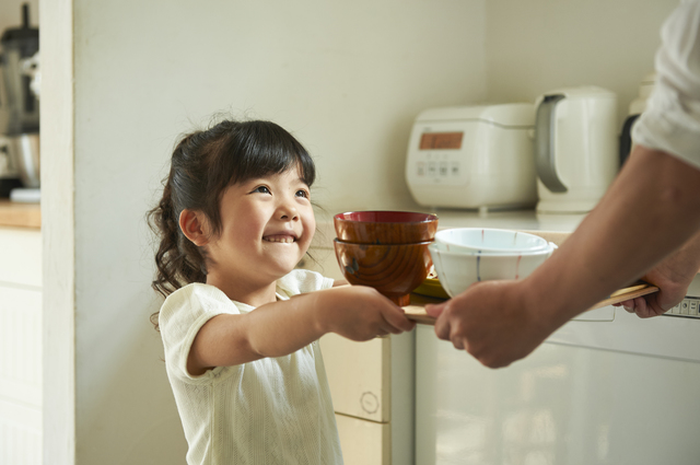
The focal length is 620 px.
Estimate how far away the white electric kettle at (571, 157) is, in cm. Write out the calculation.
Edges: (577, 87), (577, 212)
Physical size ≈ 29.9 cm
Apparent size = 212 - 87 = 125 px
Distance = focal length * physical size / apparent size = 620 * 29.9 / 125 = 148.3 cm
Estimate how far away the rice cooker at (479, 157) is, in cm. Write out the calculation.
Edges: (406, 157), (534, 157)
Physical size ≈ 32.8 cm
Apparent size = 534 - 406 = 128 px
Distance = focal length * physical size / apparent size = 620 * 32.8 / 128 = 158.9 cm
